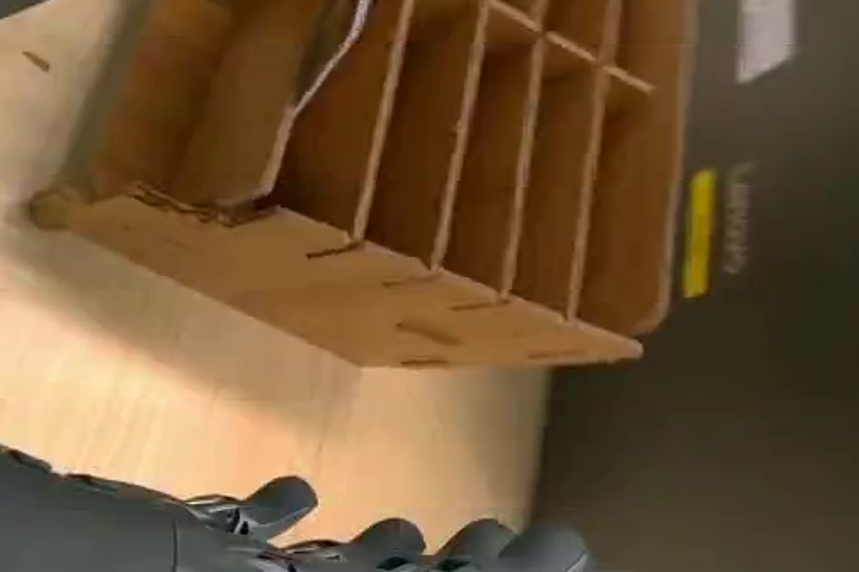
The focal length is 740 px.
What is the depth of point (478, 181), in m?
0.253
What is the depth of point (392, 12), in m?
0.235
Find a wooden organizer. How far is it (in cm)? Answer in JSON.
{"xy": [426, 217], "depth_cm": 22.8}
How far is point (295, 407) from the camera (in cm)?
31.0
